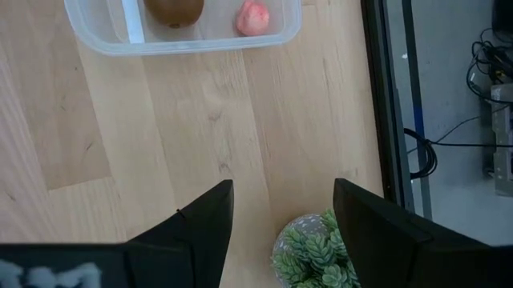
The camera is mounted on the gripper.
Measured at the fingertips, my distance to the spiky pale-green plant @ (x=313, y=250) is 11.0 centimeters.
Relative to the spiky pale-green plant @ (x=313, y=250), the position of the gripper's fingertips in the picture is higher.
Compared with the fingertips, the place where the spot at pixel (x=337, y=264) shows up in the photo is lower.
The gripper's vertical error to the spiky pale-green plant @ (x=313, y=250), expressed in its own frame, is 8.7 centimeters down.
